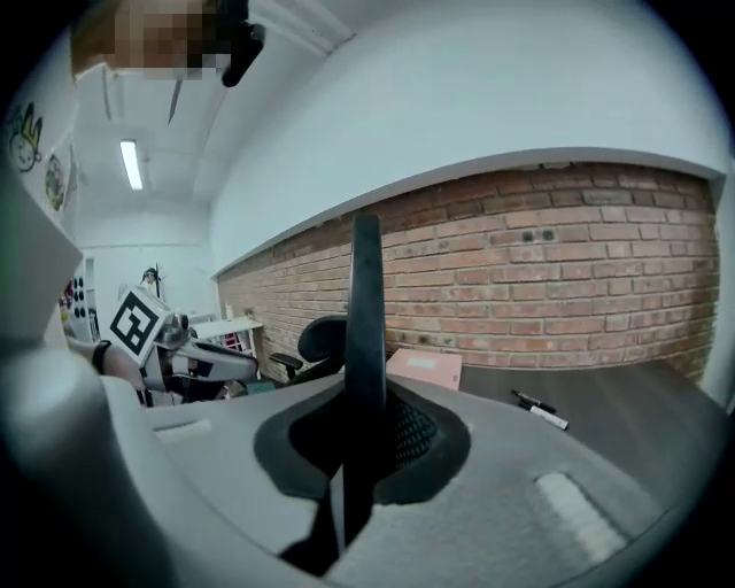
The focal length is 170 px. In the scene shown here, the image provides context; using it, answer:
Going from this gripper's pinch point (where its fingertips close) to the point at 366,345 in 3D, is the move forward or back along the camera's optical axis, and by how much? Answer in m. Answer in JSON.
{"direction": "back", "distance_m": 0.019}

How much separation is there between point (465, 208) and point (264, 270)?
1535 mm

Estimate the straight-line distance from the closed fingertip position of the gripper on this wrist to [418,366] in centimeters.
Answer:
47.0

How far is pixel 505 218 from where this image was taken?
1.496 feet

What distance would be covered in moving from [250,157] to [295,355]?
1898 millimetres

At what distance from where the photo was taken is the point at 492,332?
20.11 inches

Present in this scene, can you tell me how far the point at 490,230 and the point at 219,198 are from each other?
11.324 ft

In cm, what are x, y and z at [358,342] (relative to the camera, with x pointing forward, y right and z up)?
(8.8, -0.4, -2.8)

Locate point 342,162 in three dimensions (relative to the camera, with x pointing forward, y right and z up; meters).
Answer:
(0.643, -0.105, 0.539)

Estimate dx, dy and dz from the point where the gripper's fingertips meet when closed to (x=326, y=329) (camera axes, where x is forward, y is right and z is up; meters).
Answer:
(0.347, -0.103, -0.055)

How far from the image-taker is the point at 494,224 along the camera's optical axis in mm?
480

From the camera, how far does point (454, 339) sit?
588 mm

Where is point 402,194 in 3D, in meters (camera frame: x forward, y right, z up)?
(0.650, 0.142, 0.383)

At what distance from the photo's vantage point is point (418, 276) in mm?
651

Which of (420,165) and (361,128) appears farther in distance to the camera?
(361,128)

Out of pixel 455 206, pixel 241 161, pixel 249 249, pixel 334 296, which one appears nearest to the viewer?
pixel 455 206

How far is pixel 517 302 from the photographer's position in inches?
18.10

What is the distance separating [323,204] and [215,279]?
361.7cm

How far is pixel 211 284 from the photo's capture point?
9.237ft

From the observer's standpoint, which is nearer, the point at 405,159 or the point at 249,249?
the point at 405,159

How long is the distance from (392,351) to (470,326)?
1.140 ft

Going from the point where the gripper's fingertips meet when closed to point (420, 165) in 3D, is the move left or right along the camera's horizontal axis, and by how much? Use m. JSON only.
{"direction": "right", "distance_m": 0.174}

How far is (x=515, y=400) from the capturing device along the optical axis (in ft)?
1.087

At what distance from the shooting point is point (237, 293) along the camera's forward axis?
2.014 m

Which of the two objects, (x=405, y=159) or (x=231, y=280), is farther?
(x=231, y=280)

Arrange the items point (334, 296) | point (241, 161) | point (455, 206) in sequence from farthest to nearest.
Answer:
point (241, 161) → point (334, 296) → point (455, 206)

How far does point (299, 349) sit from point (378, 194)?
23.10 inches
